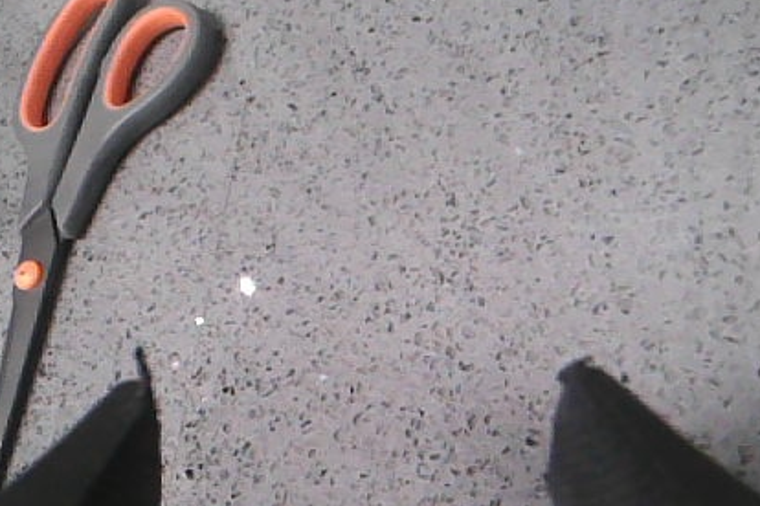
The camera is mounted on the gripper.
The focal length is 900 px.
my fingertips and the orange pivot at <28, 277>: how far apart? Answer in centimetres. Reply in plain English. Answer: The Euclidean distance from the gripper fingertips to the orange pivot at <28, 277> is 21.2 cm.
